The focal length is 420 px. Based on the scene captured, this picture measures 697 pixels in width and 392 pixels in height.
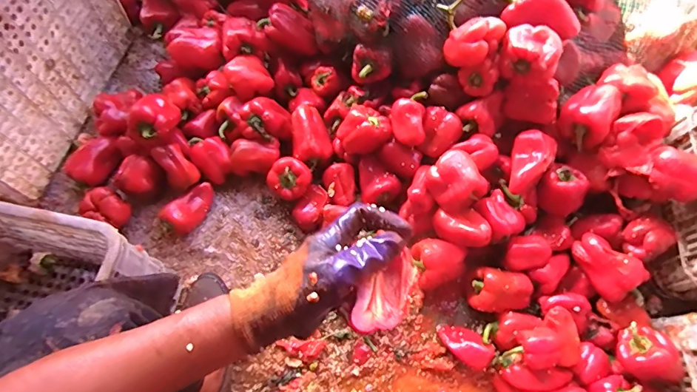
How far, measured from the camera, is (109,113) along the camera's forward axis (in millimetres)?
872

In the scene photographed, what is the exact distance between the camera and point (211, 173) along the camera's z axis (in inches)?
34.32

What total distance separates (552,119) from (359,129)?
371mm

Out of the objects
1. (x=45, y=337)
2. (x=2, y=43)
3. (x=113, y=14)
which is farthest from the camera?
(x=113, y=14)

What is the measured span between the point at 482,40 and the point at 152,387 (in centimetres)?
71.6

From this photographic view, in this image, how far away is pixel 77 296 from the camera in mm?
382

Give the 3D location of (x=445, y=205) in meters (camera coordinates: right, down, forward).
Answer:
(0.185, 0.018, 0.788)

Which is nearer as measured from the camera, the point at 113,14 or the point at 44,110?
the point at 44,110

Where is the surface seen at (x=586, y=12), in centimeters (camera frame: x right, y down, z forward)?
(46.8, -36.0, 81.6)

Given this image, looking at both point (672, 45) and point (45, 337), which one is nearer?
point (45, 337)

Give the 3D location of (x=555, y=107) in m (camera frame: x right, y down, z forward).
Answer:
(0.393, -0.168, 0.789)

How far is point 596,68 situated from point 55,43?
3.535ft

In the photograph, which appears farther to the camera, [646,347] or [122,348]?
[646,347]

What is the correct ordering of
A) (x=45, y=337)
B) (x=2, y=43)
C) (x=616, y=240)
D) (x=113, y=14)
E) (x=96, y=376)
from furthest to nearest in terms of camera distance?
(x=113, y=14), (x=616, y=240), (x=2, y=43), (x=45, y=337), (x=96, y=376)

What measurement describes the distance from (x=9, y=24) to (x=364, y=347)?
84.4cm

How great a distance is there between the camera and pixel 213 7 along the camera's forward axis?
100.8 centimetres

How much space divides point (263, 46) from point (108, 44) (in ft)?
1.211

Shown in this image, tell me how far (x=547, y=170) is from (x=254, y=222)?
1.966 feet

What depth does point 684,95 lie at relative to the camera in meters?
0.899

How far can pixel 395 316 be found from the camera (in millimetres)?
340

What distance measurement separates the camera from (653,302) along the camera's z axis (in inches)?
33.63

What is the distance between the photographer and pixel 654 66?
0.909m

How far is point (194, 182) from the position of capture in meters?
0.852
